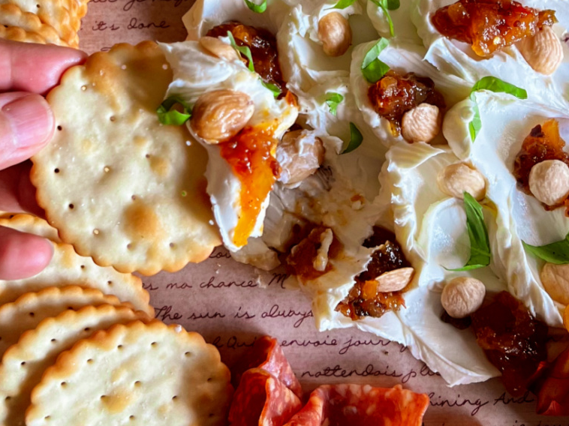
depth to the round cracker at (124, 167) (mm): 359
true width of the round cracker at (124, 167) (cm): 6
